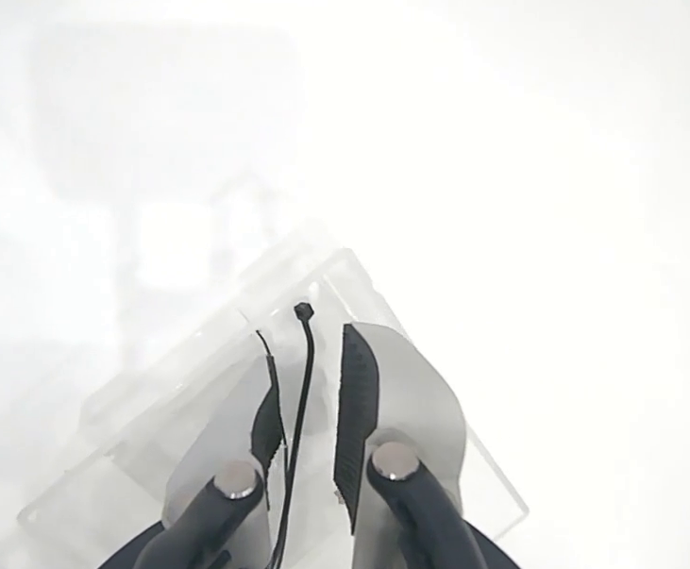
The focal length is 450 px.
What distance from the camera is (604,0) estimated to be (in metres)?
0.155

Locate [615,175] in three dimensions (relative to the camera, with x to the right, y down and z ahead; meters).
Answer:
(0.095, -0.038, 0.166)

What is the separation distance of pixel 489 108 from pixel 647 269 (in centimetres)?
9.1

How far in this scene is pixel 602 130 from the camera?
16.2 centimetres

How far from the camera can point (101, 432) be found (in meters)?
0.133

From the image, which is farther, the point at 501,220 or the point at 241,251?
the point at 501,220

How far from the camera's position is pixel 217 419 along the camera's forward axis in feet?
0.316

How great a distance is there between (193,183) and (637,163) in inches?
6.09

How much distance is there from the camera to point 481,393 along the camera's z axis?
6.54 inches

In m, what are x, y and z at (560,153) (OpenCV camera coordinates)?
(0.072, -0.043, 0.159)

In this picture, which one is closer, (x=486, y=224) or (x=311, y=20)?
(x=311, y=20)

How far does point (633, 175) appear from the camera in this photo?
0.168m

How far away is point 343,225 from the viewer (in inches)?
5.66

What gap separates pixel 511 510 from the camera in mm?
179

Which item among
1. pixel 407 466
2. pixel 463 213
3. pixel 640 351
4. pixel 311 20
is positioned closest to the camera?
pixel 407 466

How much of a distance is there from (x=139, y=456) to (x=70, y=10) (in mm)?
129

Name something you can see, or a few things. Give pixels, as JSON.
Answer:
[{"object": "clear plastic tray", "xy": [135, 426]}]

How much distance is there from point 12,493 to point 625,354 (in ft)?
0.742
